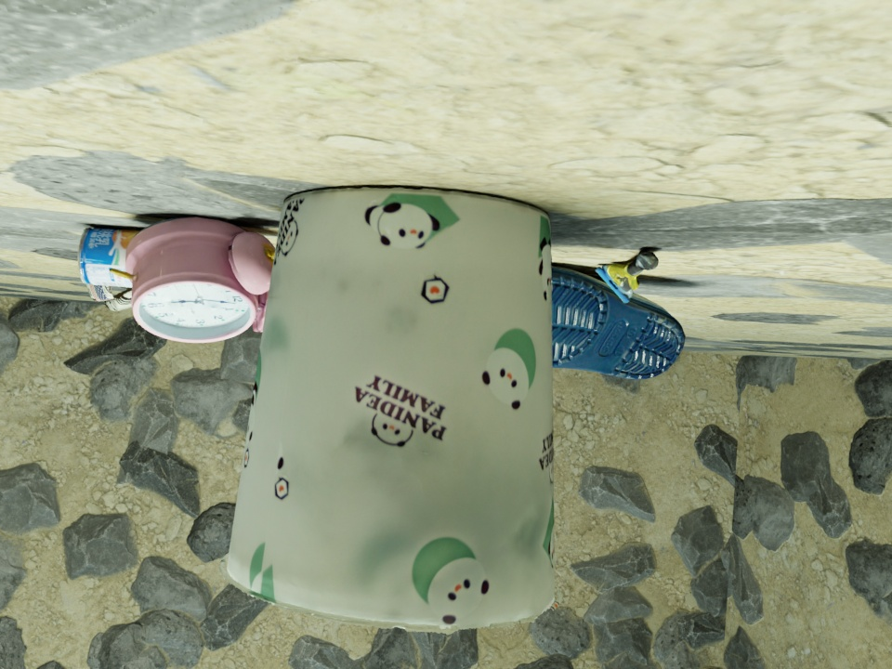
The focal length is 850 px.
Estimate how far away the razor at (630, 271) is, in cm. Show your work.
Edges: (613, 291), (658, 249)
Actual span across the view ≈ 5.4 cm
Apparent span = sqrt((658 - 613)^2 + (291 - 249)^2) = 62 px
Depth = focal length * actual span / apparent span = 850 * 5.4 / 62 = 74.0 cm
